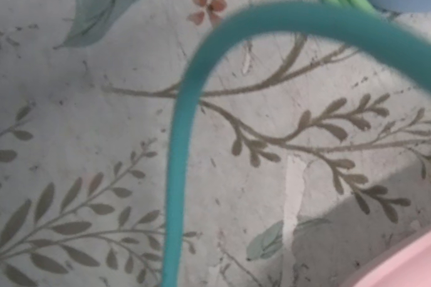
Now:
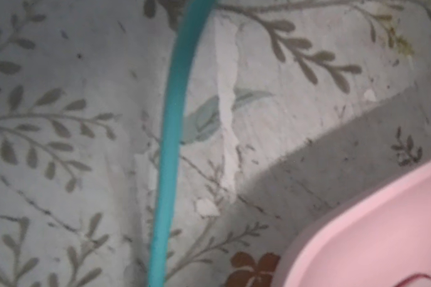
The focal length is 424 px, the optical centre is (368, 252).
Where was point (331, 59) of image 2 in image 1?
[384, 193]
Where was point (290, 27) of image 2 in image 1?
[350, 165]
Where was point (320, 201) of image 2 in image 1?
out of view
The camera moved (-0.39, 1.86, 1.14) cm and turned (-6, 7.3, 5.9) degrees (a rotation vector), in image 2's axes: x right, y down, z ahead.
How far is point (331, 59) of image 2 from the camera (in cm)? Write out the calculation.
Match in image 1: (384, 193)
Lens distortion: small, but non-square pixels can throw off triangulation
Depth ≈ 11.2 cm
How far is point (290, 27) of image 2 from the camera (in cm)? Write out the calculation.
Match in image 1: (350, 165)
Lens distortion: small, but non-square pixels can throw off triangulation
Depth ≈ 10.9 cm
